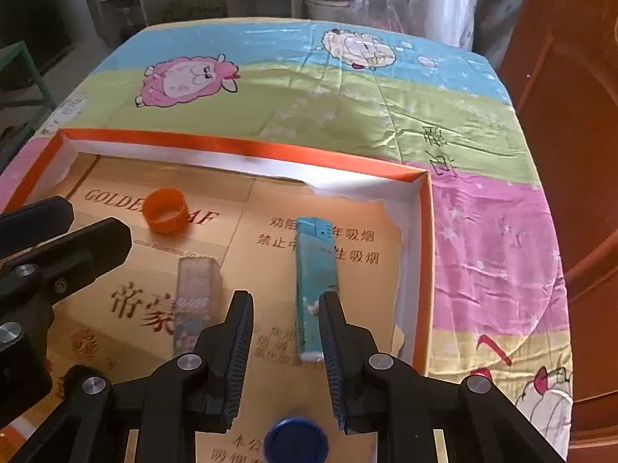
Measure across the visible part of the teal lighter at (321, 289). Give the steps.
Real size ~ 2.2 cm
Endpoints: (296, 289), (338, 289)
Size in the image = 338 - 296 = 42 px
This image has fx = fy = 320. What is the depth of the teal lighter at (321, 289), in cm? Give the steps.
Depth = focal length * real size / size in the image = 320 * 2.2 / 42 = 16.8 cm
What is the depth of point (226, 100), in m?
0.282
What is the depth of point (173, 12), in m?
1.471
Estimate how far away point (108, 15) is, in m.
1.407
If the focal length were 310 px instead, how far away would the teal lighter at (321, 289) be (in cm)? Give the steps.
Depth = focal length * real size / size in the image = 310 * 2.2 / 42 = 16.2 cm
